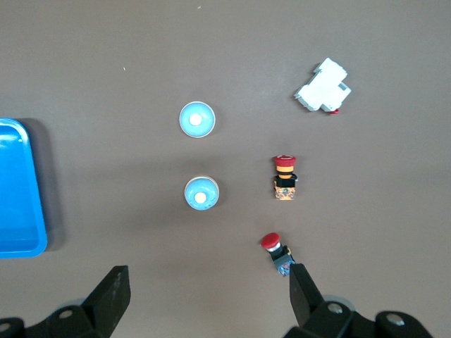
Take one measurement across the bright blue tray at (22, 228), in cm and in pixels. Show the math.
Physical size ≈ 24.9 cm
Edges: (23, 127), (23, 257)
Size in pixels = 257 − 127 = 130 px
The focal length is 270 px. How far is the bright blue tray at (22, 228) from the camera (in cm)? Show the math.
Depth = focal length × physical size / size in pixels = 270 × 24.9 / 130 = 51.7 cm
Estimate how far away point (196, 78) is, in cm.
48.1
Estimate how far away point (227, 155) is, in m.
0.505
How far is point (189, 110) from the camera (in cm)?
46.2
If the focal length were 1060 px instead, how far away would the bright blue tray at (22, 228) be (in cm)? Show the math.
Depth = focal length × physical size / size in pixels = 1060 × 24.9 / 130 = 203.0 cm
